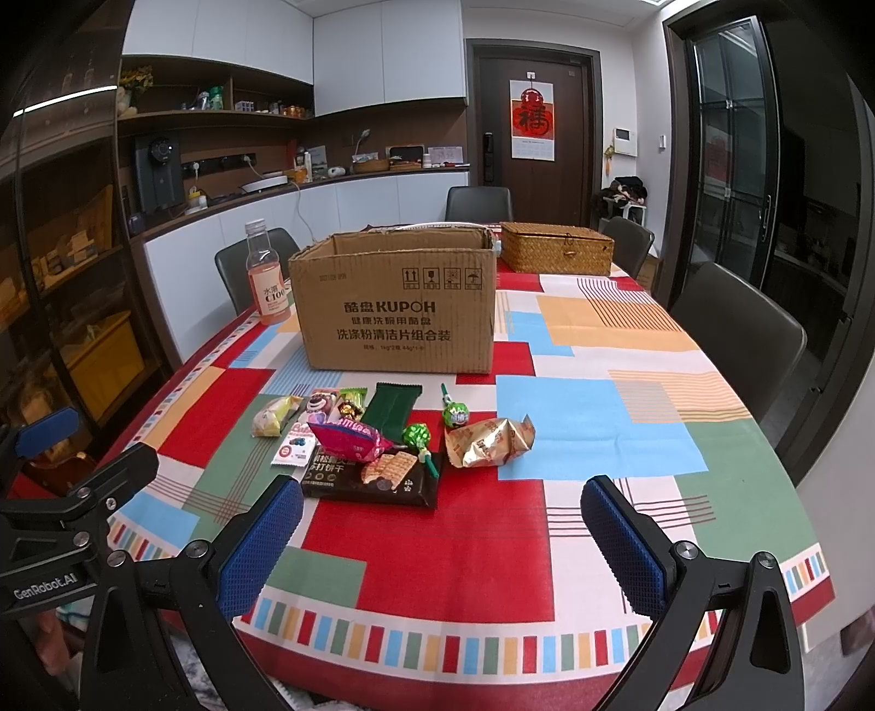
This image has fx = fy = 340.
Query: Could you tell me whether the gold bag at pixel (486,443) would fit into a gap 8.6 cm wide? (Y/N)
Result: Y
Query: Work out how long the gold bag at pixel (486,443) is. I need it in cm.
Result: From one end to the other, the gold bag at pixel (486,443) is roughly 7.6 cm.
Query: The woven lidded basket or the pink bag at pixel (350,438): which one is farther away from the camera?
Result: Seen from the camera, of the woven lidded basket and the pink bag at pixel (350,438) the further one is the woven lidded basket.
Query: Estimate the distance between the camera and the black pack. I need it in cm.
Result: The depth of the black pack is 26.4 cm.
